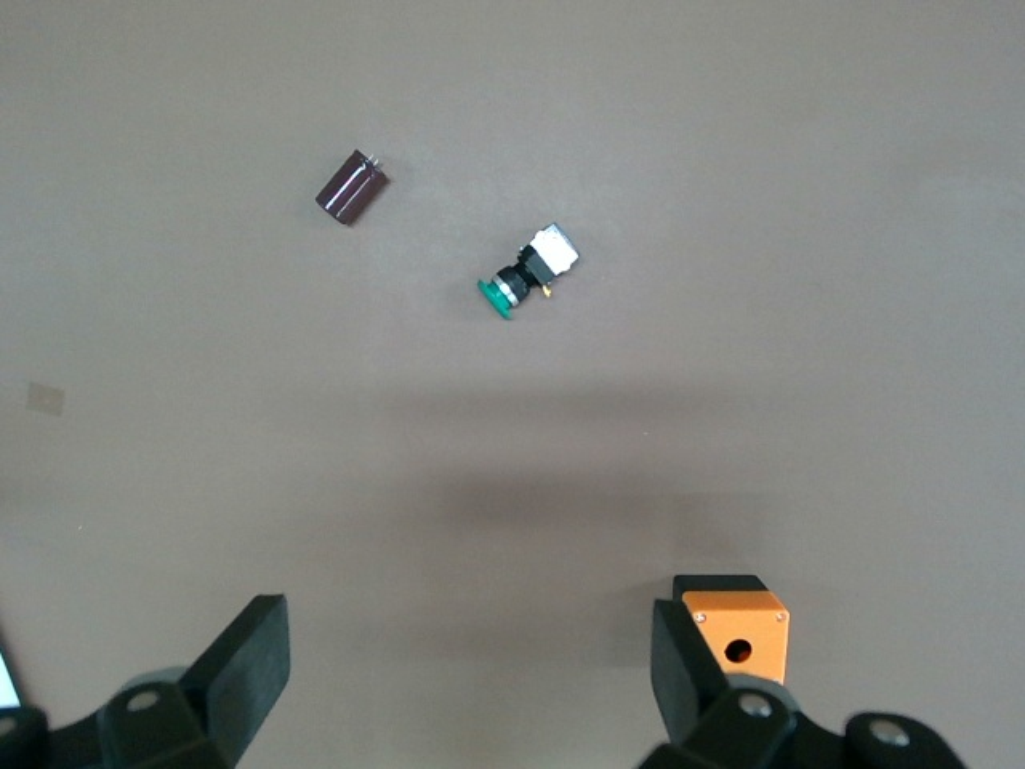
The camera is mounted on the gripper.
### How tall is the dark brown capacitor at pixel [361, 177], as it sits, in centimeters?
2.4

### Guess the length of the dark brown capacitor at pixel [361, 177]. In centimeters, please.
5.3

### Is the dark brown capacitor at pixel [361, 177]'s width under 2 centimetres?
no

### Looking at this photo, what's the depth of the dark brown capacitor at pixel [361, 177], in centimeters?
47.3

